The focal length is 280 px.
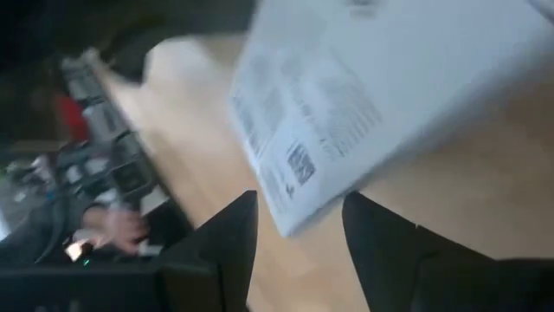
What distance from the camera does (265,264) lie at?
231 mm

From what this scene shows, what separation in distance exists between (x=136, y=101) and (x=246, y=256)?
13.09 inches

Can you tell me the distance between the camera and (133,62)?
144 millimetres

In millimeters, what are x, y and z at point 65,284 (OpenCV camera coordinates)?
(-26, 16, 34)

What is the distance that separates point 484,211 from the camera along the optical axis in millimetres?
98

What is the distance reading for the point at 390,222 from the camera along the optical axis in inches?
2.95

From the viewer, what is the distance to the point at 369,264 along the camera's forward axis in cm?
8.1

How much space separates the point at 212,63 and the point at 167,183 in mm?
230

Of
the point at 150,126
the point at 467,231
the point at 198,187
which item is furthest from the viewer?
the point at 150,126

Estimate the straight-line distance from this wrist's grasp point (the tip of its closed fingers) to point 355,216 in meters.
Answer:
0.025

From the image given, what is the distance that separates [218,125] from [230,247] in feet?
0.559

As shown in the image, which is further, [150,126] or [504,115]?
[150,126]

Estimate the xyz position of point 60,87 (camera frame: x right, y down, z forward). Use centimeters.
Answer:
(-9.3, -2.9, 12.0)

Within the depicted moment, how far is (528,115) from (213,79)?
0.586 feet

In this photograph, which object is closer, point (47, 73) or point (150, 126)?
point (47, 73)

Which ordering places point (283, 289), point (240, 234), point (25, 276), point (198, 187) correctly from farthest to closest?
1. point (198, 187)
2. point (283, 289)
3. point (240, 234)
4. point (25, 276)

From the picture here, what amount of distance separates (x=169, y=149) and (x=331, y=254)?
0.764 ft

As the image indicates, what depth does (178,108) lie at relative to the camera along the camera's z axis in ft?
0.879

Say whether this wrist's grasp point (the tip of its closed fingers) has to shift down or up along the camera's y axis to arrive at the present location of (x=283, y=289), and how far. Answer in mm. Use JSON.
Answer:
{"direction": "down", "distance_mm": 90}

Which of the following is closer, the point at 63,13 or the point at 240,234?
the point at 240,234

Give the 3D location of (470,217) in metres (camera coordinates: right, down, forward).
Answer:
(0.070, 0.023, 0.101)

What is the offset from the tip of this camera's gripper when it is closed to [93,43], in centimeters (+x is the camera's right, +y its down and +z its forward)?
(-8.9, -6.6, 0.9)

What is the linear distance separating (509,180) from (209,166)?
220mm

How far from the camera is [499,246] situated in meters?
0.097

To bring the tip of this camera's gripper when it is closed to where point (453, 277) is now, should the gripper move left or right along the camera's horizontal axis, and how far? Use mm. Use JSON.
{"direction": "right", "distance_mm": 20}

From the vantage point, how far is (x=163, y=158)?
352 millimetres

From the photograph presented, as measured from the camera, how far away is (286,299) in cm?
22.7
